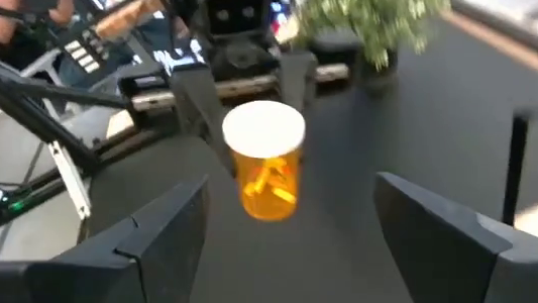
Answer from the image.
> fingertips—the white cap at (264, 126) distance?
Close to 0.086 metres.
